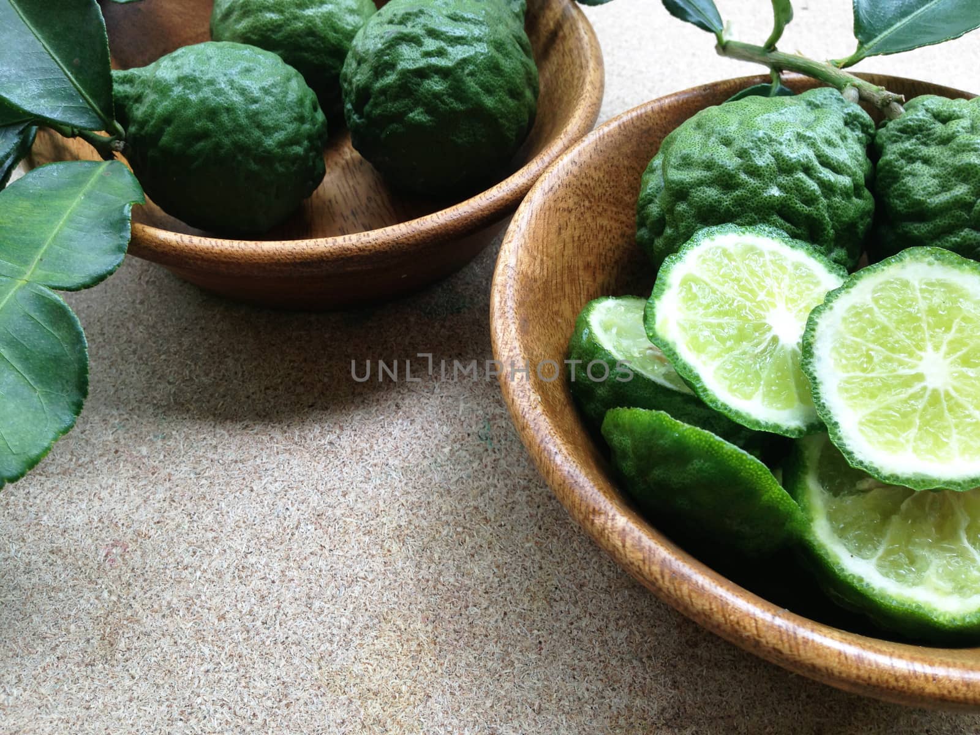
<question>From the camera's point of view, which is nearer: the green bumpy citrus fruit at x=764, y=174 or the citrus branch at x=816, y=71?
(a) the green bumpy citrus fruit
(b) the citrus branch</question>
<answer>(a)</answer>
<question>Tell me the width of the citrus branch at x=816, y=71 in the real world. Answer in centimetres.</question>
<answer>0.5 cm</answer>
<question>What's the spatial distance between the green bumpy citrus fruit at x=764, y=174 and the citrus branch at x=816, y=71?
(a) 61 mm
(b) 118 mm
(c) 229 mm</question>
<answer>(a)</answer>
